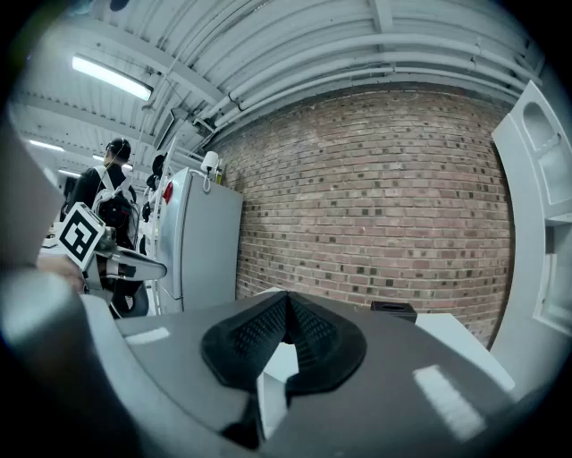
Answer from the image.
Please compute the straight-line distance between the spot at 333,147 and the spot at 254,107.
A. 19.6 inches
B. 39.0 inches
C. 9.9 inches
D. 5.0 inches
B
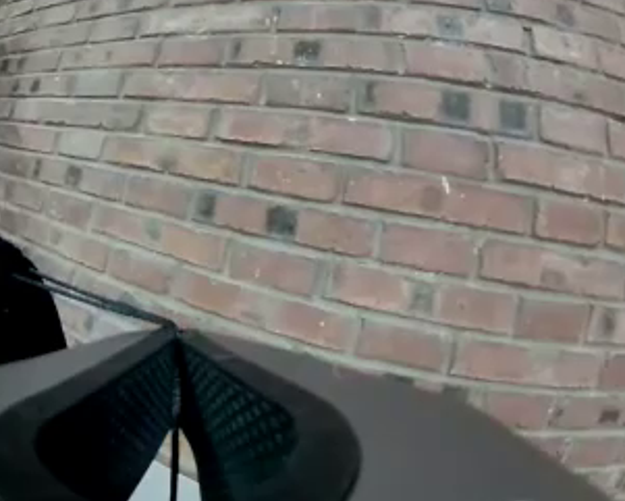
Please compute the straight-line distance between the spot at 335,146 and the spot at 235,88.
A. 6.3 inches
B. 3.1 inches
A
